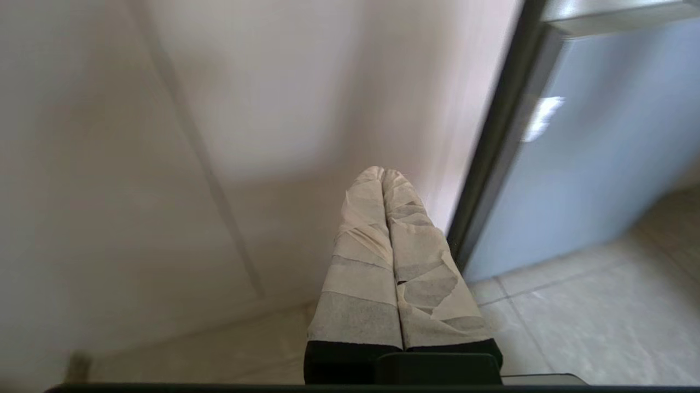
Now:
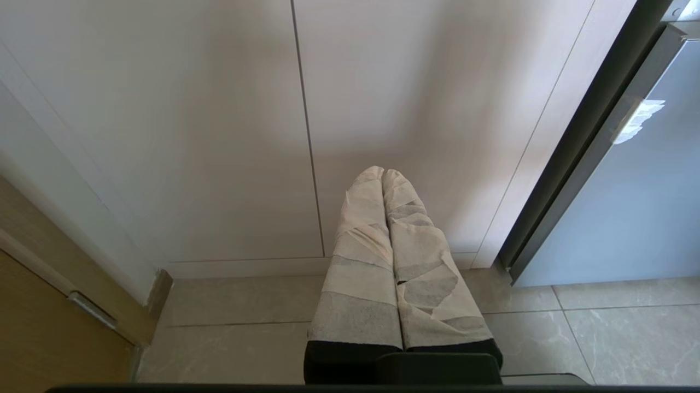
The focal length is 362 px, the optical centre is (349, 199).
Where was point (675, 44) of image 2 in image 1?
[557, 44]
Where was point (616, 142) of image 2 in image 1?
[528, 139]
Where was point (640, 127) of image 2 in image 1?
[547, 124]
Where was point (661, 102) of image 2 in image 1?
[562, 99]
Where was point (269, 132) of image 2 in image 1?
[164, 187]
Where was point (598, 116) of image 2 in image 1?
[506, 116]
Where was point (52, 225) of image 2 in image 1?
out of view
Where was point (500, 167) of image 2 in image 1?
[423, 177]
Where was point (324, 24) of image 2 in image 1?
[198, 64]
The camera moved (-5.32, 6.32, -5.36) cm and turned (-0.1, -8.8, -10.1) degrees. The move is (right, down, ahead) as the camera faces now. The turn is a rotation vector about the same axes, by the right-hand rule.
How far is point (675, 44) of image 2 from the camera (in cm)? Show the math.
Same point in image 1: (557, 44)
Lens distortion: small
With the camera's turn undone = (557, 44) rotated by (0.1, 8.8, 10.1) degrees = (667, 74)
Parallax in y = 74 - 44 = 30 px
Pixels from centre = 74 - 199 = -125 px
Depth = (focal length × move down - pixels from centre × move ahead) / parallax = (362 × 6.32 - (-125) × (-5.36)) / 30 = (2287.84 - 670) / 30 = 1617.84 / 30 = 53.9 cm
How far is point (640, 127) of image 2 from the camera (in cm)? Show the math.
Same point in image 1: (547, 124)
Lens distortion: small
With the camera's turn undone = (547, 124) rotated by (0.1, 8.8, 10.1) degrees = (638, 160)
Parallax in y = 160 - 127 = 33 px
Pixels from centre = 160 - 199 = -39 px
Depth = (focal length × move down - pixels from centre × move ahead) / parallax = (362 × 6.32 - (-39) × (-5.36)) / 33 = (2287.84 - 209.04) / 33 = 2078.8 / 33 = 63.0 cm
